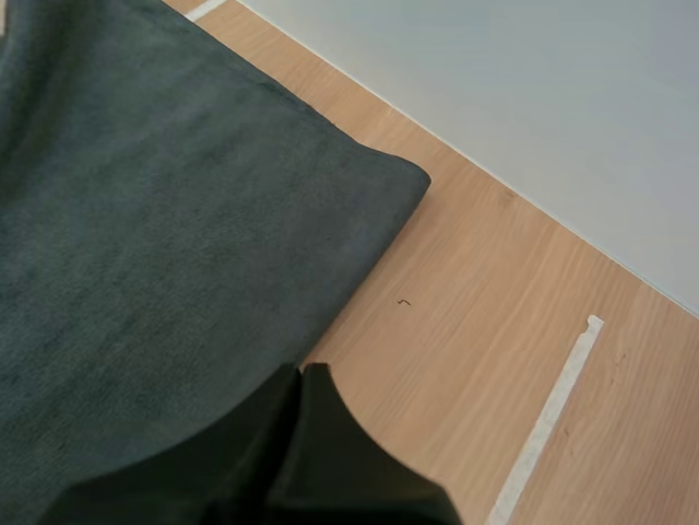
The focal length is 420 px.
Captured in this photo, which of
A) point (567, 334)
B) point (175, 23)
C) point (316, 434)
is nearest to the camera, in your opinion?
point (316, 434)

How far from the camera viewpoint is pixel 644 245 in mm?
336

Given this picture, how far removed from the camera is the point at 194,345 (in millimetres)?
273

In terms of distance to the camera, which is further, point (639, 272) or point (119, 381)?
point (639, 272)

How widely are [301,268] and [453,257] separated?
4.70 inches

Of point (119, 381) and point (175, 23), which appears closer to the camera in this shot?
point (119, 381)

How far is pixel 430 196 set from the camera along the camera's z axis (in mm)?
353

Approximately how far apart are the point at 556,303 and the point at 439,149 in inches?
6.39

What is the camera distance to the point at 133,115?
0.336m

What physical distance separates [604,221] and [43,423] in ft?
1.374

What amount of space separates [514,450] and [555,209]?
0.198m

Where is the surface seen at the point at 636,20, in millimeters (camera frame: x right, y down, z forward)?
(207, -180, 308)

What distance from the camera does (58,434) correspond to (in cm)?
24.3

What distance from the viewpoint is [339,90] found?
384mm

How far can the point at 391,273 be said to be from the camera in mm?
320

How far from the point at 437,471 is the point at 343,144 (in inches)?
10.04

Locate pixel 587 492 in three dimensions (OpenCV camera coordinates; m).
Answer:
(0.154, 0.150, 0.276)

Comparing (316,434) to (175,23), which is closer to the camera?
(316,434)

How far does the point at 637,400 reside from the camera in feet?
1.006

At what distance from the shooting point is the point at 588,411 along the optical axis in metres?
0.298

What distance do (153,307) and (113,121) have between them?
16.1 cm

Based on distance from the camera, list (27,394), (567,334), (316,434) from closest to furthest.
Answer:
(316,434) → (27,394) → (567,334)

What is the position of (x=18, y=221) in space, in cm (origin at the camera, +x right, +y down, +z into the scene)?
(-23.2, -3.0, 29.0)
